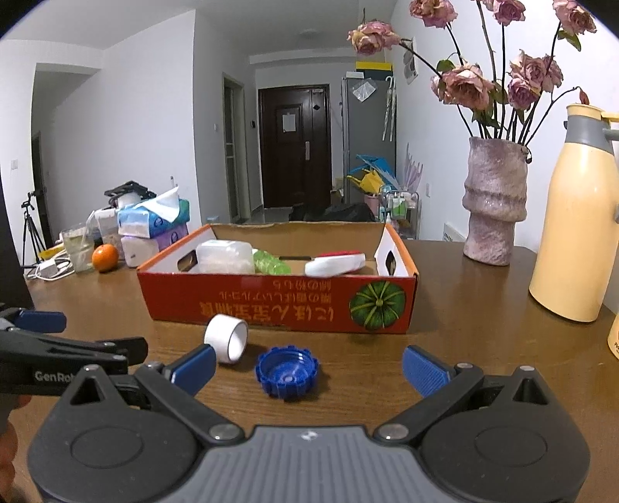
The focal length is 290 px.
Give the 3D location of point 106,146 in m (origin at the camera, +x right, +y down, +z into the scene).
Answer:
(-2.321, -1.510, 2.406)

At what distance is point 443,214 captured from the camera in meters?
1.47

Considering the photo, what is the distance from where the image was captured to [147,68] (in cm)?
204.8

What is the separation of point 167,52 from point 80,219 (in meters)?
2.31

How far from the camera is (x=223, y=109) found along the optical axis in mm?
2973

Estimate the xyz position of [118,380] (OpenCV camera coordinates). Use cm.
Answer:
(-6.2, 3.3, 7.4)

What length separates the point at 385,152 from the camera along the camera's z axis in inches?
108.45

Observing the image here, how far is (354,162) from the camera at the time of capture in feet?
9.22

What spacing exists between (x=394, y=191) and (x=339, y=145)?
2.88 metres

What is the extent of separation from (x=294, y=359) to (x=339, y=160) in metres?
4.65

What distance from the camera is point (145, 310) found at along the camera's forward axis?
1.191 ft

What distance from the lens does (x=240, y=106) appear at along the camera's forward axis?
3534 mm

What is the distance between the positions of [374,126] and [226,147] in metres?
1.90

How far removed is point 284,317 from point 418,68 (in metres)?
2.15

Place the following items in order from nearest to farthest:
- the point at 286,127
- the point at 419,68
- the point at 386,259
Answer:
the point at 386,259 < the point at 419,68 < the point at 286,127

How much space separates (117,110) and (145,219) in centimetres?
309.5

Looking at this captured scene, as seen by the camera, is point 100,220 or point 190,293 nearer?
point 190,293

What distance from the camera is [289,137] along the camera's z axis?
4316mm

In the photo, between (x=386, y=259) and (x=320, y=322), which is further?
(x=386, y=259)

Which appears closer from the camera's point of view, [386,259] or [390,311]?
[390,311]

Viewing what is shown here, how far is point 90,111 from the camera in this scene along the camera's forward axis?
2221 mm

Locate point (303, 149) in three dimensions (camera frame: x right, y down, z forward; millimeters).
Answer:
(-122, -2118, 4383)

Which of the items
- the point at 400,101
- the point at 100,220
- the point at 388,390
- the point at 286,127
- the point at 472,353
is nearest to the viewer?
the point at 388,390
